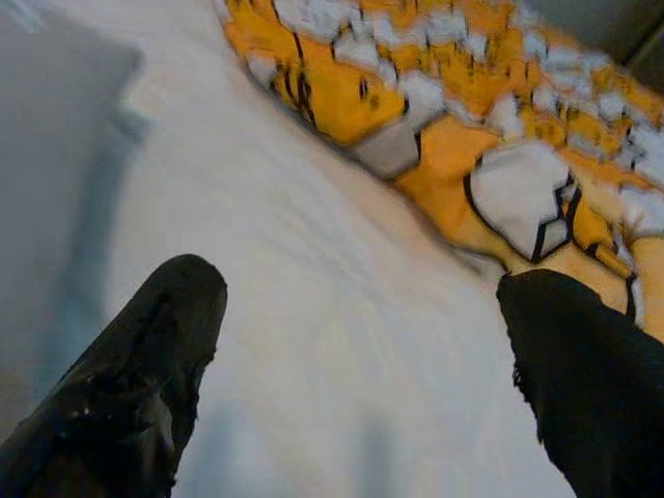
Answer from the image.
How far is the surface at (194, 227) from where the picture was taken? 29.7cm
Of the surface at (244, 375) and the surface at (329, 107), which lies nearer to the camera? the surface at (244, 375)
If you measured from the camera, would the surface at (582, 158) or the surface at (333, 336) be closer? the surface at (333, 336)
